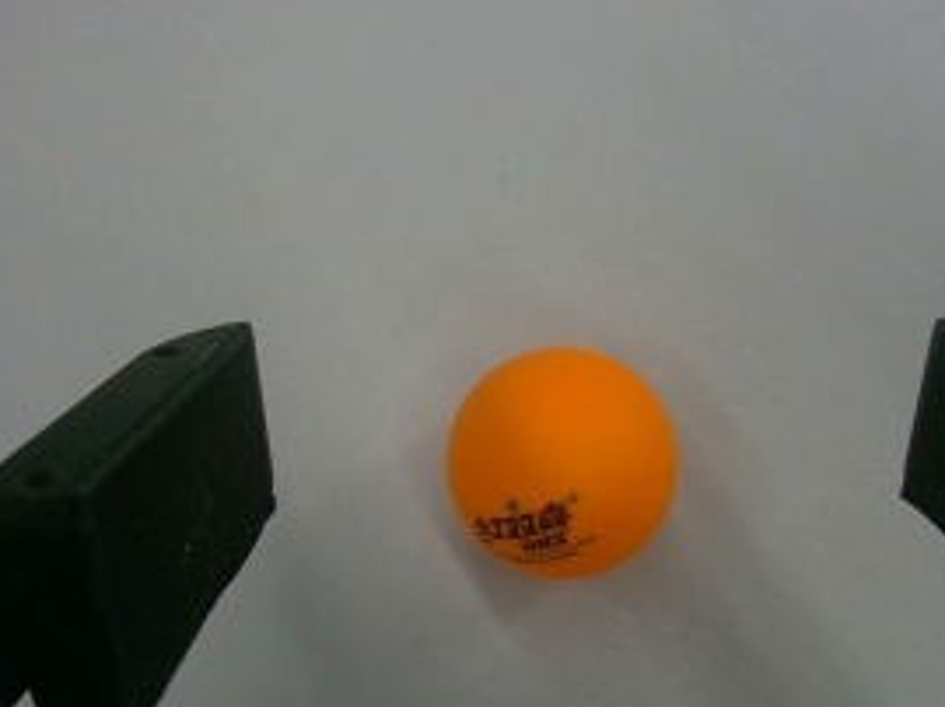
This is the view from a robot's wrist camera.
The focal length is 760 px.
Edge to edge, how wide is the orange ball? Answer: around 0.037m
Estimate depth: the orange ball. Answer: around 0.116m
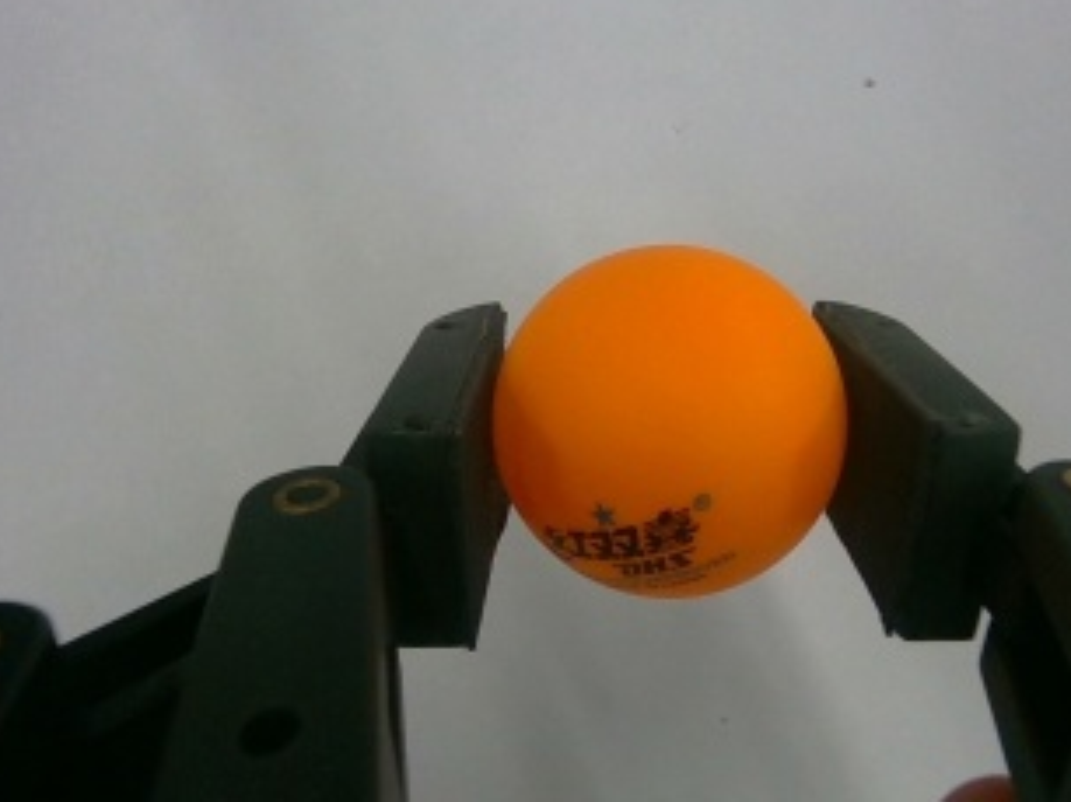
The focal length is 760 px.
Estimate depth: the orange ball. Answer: around 0.083m
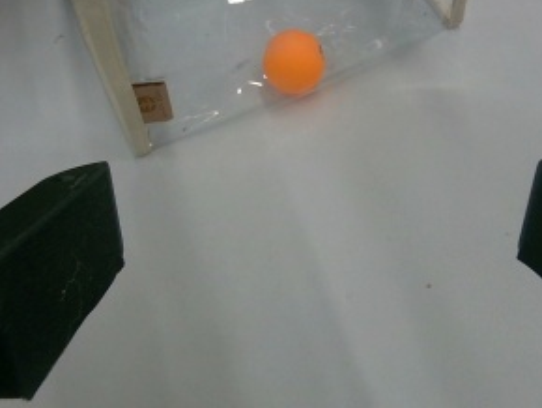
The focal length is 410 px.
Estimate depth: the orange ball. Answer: around 0.244m
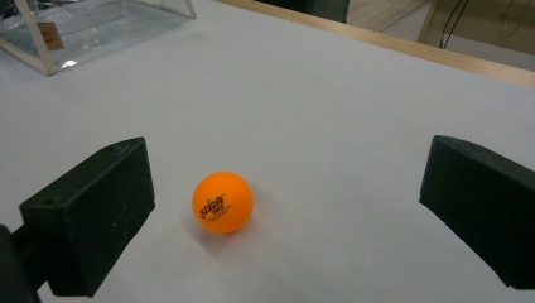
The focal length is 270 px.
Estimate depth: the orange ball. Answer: around 0.164m
